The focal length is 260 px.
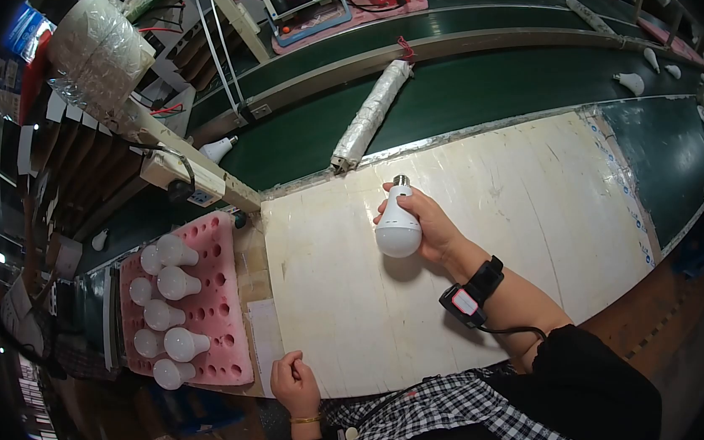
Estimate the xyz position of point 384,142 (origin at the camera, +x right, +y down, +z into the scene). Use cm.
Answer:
(6.4, -15.4, 49.2)

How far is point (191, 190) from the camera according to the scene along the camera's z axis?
27.6 cm

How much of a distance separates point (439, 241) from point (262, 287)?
0.33 meters

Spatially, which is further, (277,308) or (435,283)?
(277,308)

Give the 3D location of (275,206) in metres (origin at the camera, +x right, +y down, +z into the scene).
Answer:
(-0.153, -0.026, 0.498)

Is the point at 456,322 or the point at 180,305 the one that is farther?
the point at 180,305

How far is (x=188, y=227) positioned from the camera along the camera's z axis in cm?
51.4

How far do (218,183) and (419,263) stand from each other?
33.6 cm

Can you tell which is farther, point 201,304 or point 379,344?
point 201,304

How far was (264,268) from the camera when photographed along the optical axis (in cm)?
46.8

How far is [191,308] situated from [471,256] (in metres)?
0.54

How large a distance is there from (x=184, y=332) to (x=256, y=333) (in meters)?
0.14

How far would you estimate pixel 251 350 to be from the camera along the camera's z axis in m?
0.42

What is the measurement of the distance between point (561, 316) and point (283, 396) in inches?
16.97

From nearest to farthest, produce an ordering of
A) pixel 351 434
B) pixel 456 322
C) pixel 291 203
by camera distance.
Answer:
pixel 351 434, pixel 456 322, pixel 291 203

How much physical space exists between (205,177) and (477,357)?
19.29 inches

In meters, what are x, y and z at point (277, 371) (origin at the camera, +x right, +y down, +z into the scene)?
(-0.121, 0.245, 0.352)

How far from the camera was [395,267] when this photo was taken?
15.90 inches

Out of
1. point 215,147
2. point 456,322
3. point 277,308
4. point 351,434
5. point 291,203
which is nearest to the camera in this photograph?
point 351,434

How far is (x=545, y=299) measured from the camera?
27.1 cm

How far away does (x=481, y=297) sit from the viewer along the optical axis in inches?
12.10

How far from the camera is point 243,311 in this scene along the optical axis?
45.5 centimetres

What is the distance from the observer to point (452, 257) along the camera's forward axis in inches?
13.41
